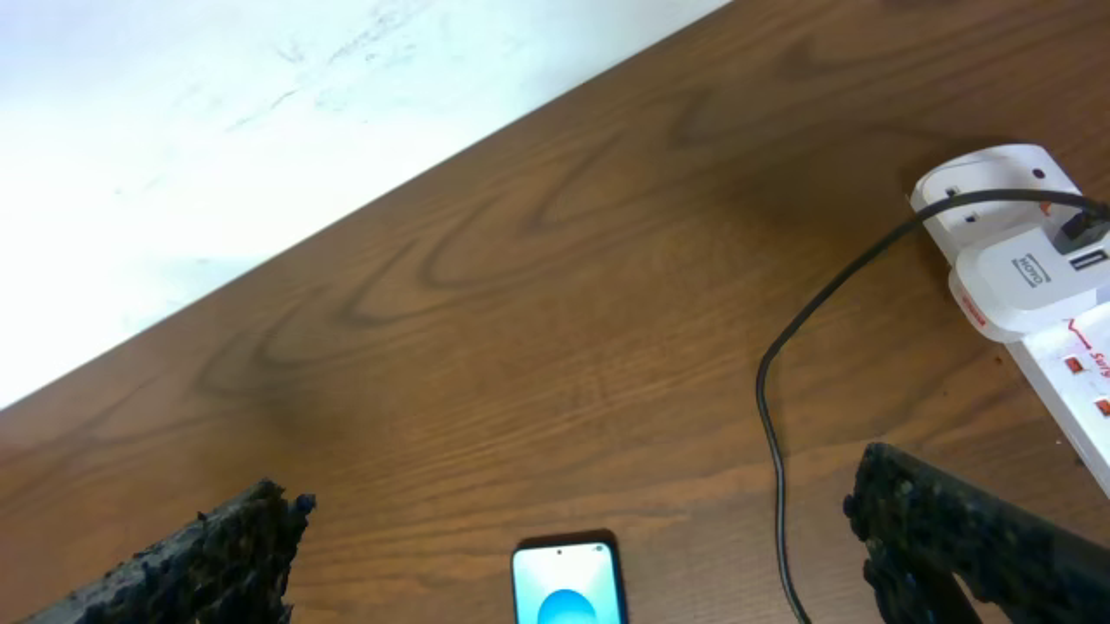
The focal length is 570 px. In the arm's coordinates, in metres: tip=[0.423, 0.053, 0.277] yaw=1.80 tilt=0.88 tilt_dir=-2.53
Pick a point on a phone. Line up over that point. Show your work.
Phone: pixel (568, 588)
Spot straight below the gripper: (743, 522)
Offset right in the image ≈ -0.112 m
Offset up in the image ≈ -0.040 m
Image right, in the arm's axes = (cos(yaw), sin(yaw)) = (cos(1.80), sin(1.80)) = (-0.227, 0.974)
Image up, in the arm's axes = (-sin(yaw), cos(yaw)) = (-0.974, -0.227)
Move = offset right × image right + offset up × image up = -0.112 × (-0.227, 0.974) + (-0.040) × (-0.974, -0.227) = (0.064, -0.100) m
Target = tip + move = (0.423, 0.053) + (0.064, -0.100) = (0.487, -0.047) m
Distance to move = √(0.064² + (-0.100)²) = 0.119 m
Lined up already (within 0.02 m)? 0.119 ≥ 0.02, so no
